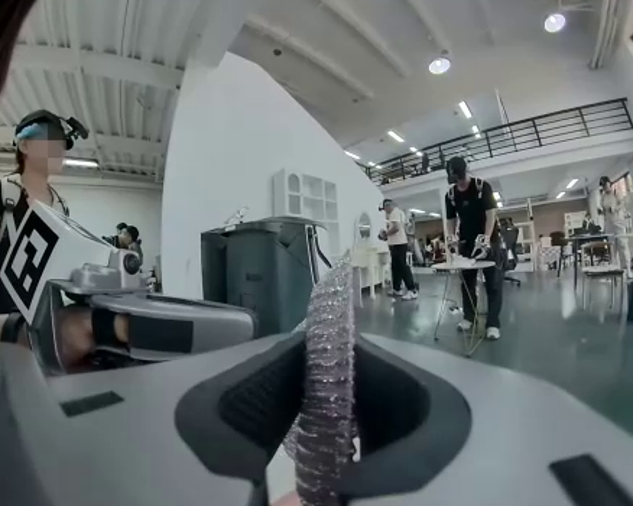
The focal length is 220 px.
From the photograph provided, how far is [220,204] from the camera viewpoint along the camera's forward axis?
2.066 meters

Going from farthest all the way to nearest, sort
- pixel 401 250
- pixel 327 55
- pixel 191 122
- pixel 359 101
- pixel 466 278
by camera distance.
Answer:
pixel 359 101, pixel 327 55, pixel 401 250, pixel 466 278, pixel 191 122

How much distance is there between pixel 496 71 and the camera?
320.7 cm

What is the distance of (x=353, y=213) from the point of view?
3.551m

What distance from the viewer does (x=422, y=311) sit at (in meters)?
2.455

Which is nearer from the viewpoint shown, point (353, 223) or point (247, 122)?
point (247, 122)

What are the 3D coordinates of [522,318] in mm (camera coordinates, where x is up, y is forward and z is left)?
(-719, 1633, -2018)

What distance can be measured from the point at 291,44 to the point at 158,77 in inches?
151.32

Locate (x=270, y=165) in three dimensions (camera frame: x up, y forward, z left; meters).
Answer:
(1.082, 2.558, 0.581)

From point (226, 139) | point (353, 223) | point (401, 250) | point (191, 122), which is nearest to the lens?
point (191, 122)

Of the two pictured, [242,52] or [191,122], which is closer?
[191,122]

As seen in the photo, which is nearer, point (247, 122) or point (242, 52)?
point (247, 122)

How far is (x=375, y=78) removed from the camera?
191.21 inches

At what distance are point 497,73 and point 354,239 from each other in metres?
5.544

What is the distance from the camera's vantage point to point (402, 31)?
128.77 inches

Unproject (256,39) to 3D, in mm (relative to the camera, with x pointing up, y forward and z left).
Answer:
(4544, 3350, 1389)

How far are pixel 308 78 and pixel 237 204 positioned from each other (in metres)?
4.854

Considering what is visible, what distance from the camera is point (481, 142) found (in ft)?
13.518

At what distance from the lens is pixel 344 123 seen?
6.310 metres

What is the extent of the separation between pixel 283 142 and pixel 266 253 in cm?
211.6

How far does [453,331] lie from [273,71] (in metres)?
6.388

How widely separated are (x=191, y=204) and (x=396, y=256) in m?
2.744

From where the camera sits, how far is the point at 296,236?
4.263ft
